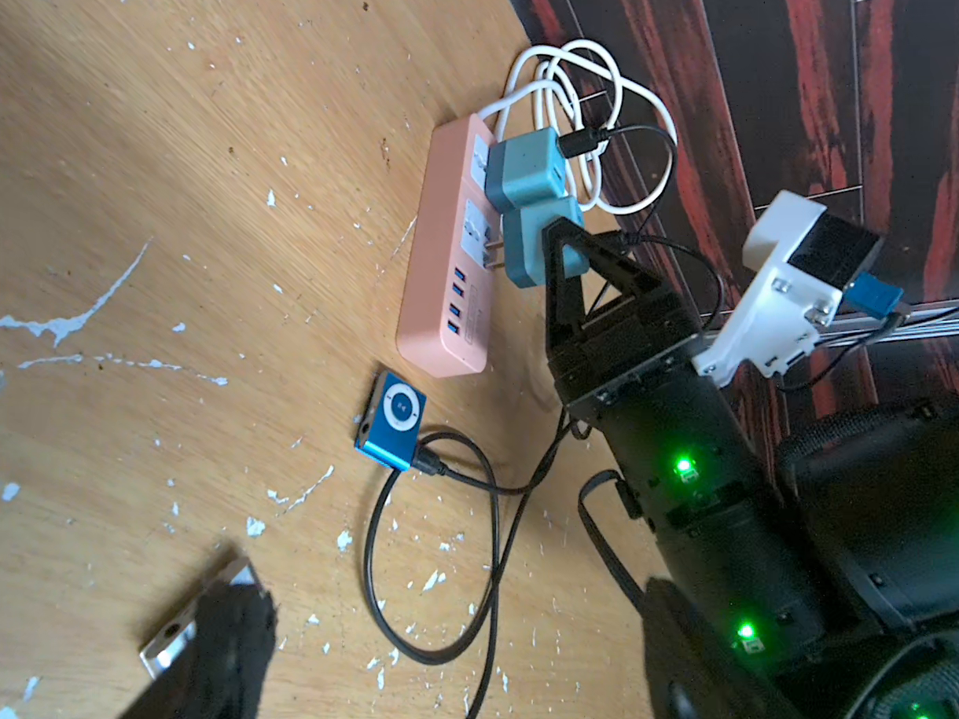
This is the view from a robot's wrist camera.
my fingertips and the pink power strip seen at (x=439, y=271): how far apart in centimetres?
22.0 centimetres.
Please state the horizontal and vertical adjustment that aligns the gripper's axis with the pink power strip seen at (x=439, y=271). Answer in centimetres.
Left 0.3 centimetres and down 3.2 centimetres.
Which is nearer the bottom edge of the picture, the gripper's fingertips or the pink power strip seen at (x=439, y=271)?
The gripper's fingertips.
